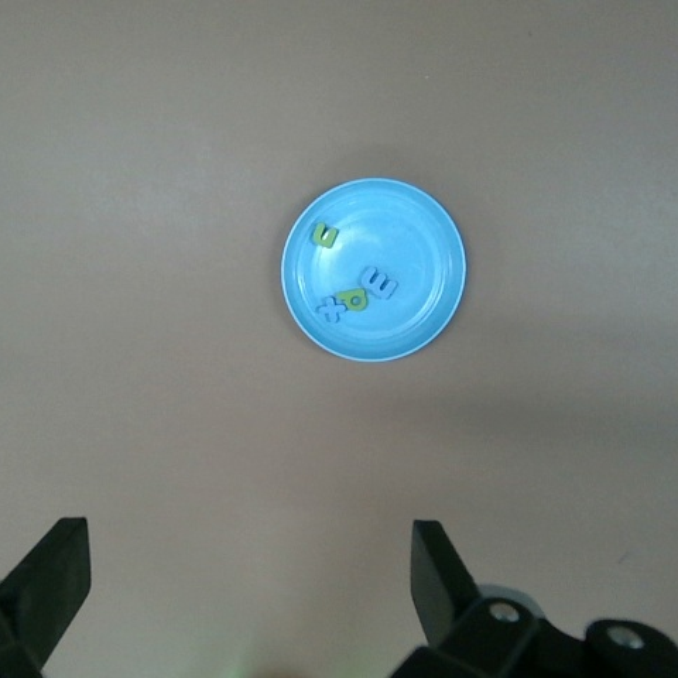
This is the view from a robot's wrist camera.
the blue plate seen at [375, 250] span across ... 20.0 cm
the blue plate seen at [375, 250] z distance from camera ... 61.4 cm
